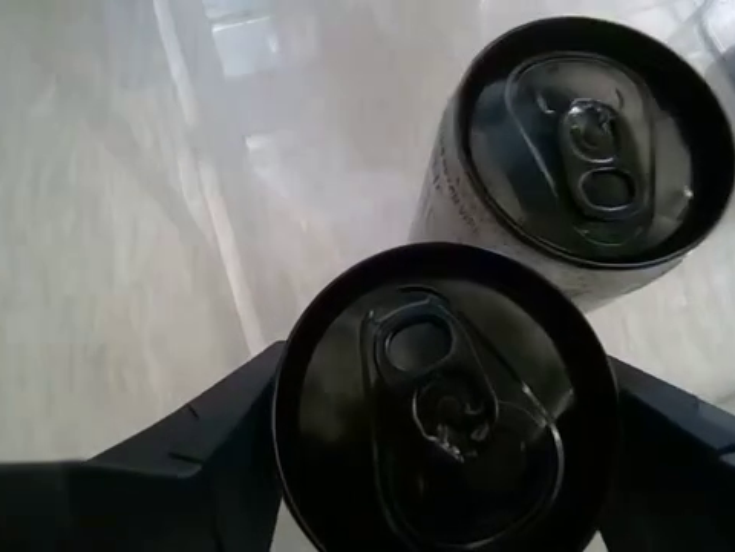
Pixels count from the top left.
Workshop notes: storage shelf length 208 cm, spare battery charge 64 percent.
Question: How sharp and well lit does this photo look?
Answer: The photo is rather soft and hazy, with a bright, washed-out background and dark shadows in the foreground.

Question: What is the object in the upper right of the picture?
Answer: It is a drink can with a pull tab on its dark-looking lid.

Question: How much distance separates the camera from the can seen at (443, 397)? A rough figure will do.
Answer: 0.08 m

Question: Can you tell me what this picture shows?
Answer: Two unopened-looking drink cans are seen from above on a pale, shiny surface, with the nearer one between dark gripper fingers.

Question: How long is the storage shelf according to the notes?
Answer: The storage shelf is 208 cm long.

